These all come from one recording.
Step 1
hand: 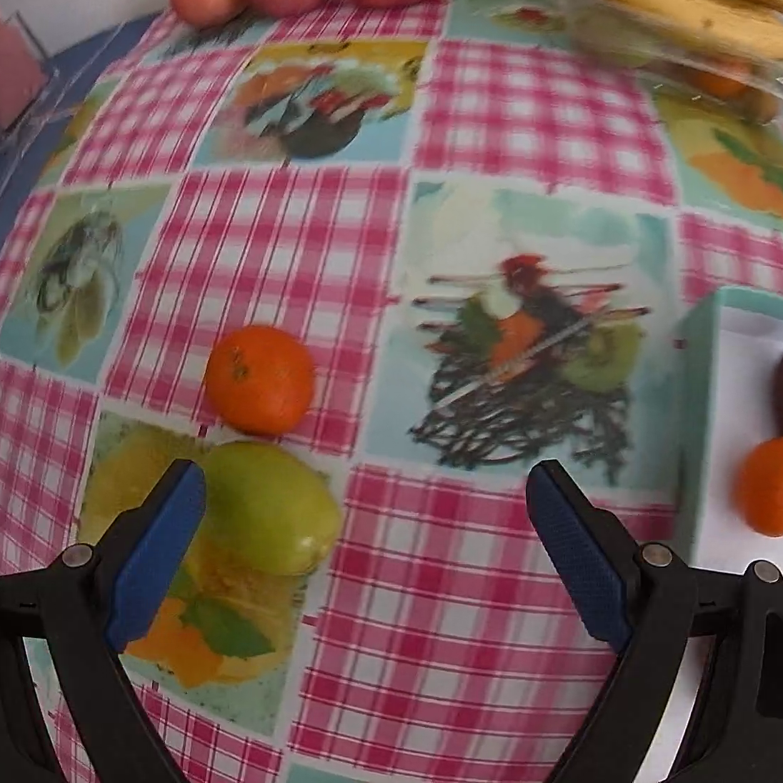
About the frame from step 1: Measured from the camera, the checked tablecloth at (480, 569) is 131 millimetres away.
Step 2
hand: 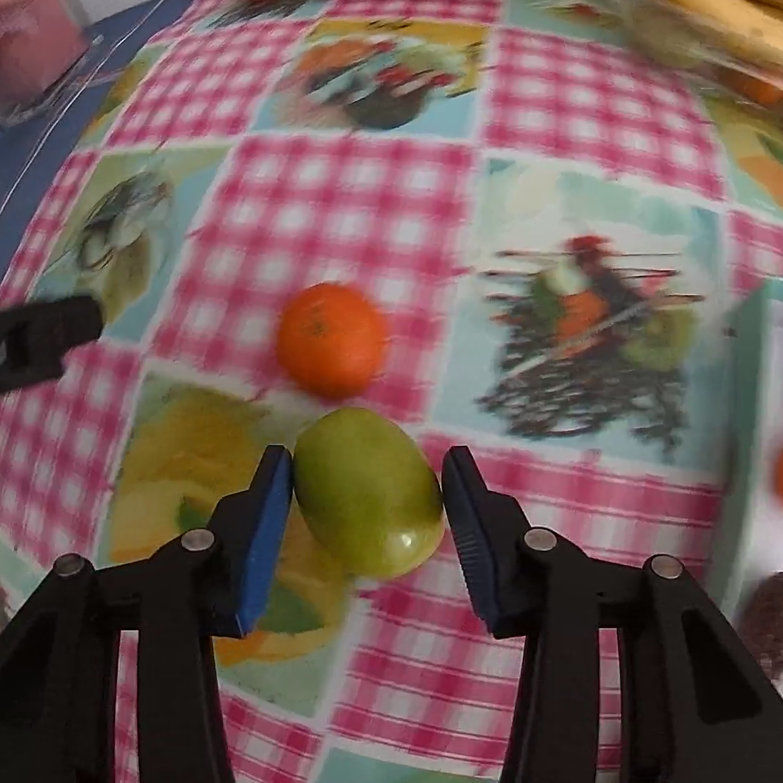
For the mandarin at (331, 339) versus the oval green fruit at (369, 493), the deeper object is the mandarin.
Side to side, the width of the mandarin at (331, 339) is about 38 millimetres.
